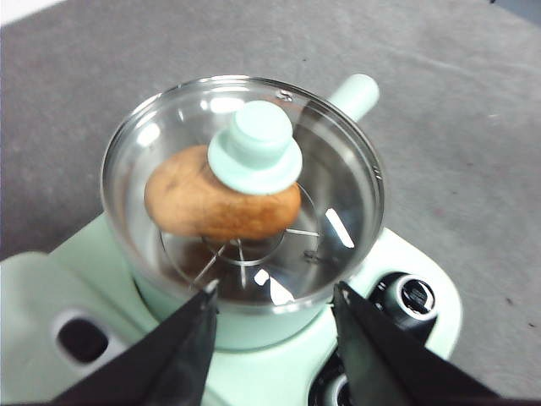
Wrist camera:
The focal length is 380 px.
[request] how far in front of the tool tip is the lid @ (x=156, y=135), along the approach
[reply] 11.5 centimeters.
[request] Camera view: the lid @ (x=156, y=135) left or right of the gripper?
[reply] Left.
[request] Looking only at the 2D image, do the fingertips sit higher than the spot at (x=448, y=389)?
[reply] Yes.
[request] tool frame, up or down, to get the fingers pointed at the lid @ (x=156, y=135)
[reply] Up.
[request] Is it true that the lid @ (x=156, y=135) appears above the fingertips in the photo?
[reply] Yes.
